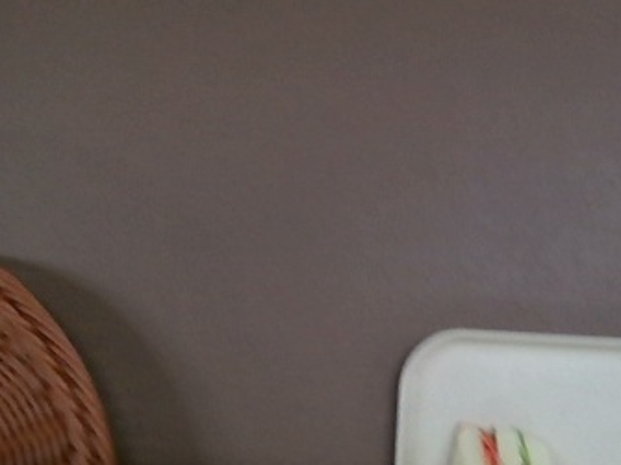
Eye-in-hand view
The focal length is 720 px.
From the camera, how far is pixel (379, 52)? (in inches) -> 16.9
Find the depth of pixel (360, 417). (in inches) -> 15.7
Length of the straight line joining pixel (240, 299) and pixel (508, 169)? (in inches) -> 6.8
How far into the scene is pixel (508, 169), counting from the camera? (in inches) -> 16.1
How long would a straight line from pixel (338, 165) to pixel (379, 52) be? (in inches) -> 2.9
